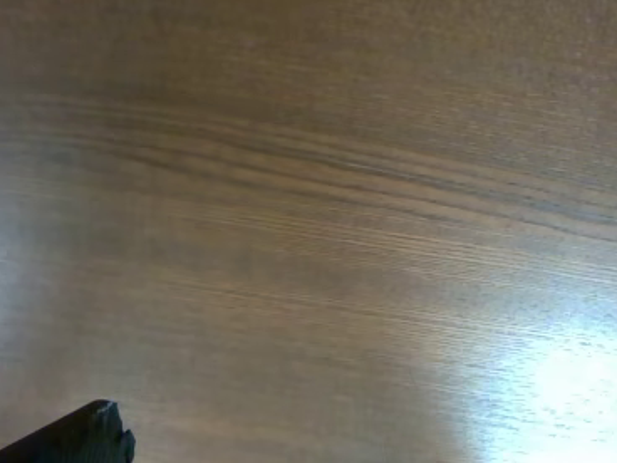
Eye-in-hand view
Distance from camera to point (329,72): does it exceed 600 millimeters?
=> No.
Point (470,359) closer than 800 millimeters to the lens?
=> Yes.
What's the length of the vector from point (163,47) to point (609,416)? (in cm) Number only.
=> 36.6
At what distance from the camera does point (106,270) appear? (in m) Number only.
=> 0.354
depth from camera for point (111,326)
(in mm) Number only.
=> 364
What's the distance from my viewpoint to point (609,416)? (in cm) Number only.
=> 34.7
